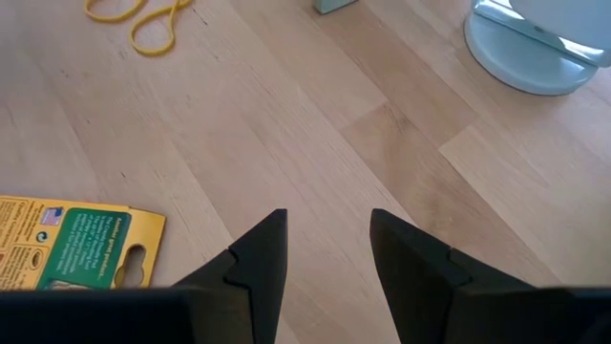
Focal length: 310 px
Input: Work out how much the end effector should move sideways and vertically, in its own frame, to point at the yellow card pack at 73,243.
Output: Move the gripper 12.9 centimeters to the left and 3.5 centimeters down.
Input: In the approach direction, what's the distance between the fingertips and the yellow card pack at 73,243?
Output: 3.9 centimeters forward.
